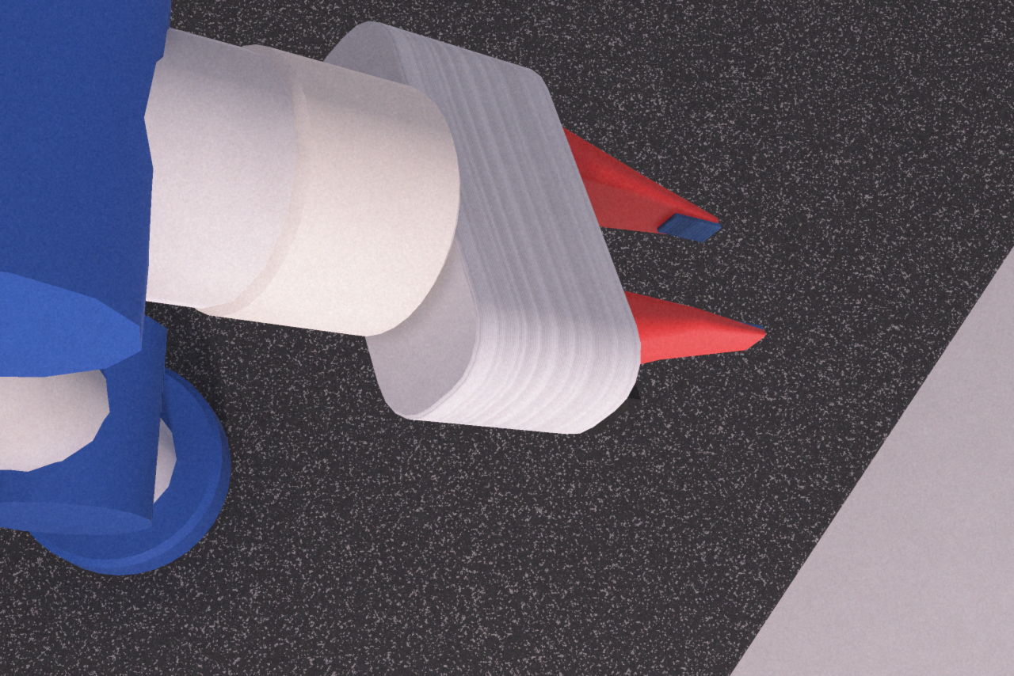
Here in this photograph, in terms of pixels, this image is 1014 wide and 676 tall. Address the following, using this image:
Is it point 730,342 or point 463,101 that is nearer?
point 463,101

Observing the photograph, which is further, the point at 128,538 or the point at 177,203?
the point at 128,538

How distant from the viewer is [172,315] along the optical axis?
35.73 inches

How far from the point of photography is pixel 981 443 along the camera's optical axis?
5.899 feet

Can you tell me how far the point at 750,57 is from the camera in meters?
0.952

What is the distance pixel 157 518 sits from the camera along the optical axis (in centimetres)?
83.7

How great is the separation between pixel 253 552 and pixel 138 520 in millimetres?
127

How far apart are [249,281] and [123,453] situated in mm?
368

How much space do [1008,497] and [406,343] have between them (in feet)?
4.900

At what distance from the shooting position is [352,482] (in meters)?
0.877

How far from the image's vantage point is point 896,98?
37.14 inches

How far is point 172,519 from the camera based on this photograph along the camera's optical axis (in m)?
0.837

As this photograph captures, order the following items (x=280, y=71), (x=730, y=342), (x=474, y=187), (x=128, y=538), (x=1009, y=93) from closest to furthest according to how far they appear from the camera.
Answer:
1. (x=280, y=71)
2. (x=474, y=187)
3. (x=730, y=342)
4. (x=128, y=538)
5. (x=1009, y=93)

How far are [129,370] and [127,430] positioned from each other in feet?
0.097

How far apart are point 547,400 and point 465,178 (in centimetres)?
6.7

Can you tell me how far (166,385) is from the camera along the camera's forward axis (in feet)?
2.817

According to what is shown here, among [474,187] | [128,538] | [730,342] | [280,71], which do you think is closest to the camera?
[280,71]

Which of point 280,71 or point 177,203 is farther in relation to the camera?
point 280,71

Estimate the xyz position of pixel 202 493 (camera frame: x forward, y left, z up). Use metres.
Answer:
(0.841, 0.167, -0.085)

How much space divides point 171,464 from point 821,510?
36.3 cm

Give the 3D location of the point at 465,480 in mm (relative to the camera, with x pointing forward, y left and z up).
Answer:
(877, 24, -82)

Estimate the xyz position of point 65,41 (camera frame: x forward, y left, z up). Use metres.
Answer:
(0.331, 0.095, 0.064)

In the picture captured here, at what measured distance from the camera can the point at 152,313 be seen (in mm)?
908
